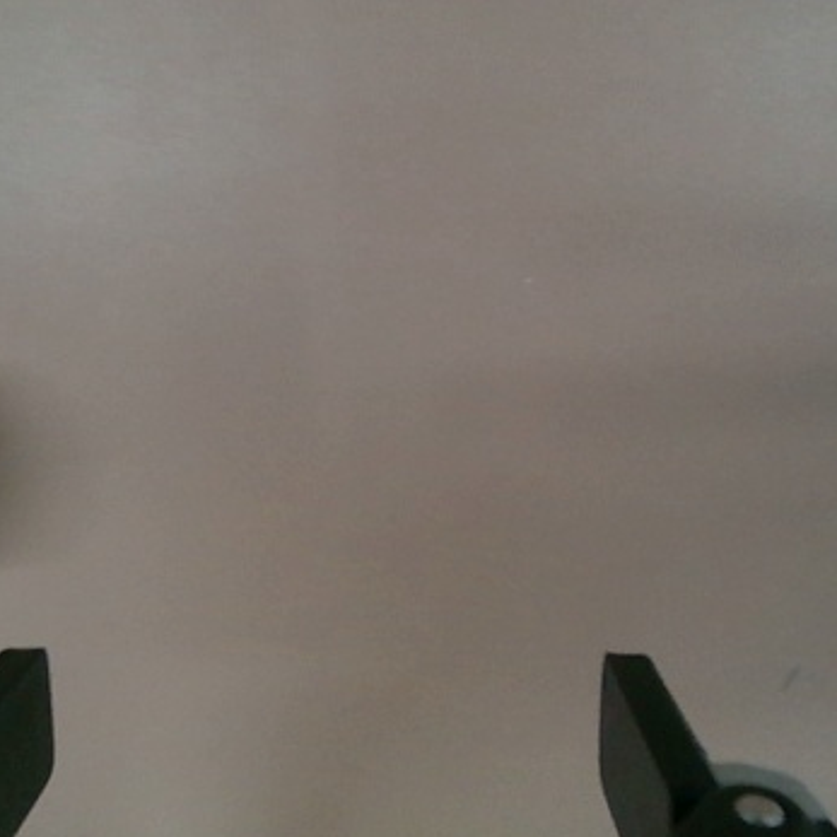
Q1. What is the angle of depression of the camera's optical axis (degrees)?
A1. 75

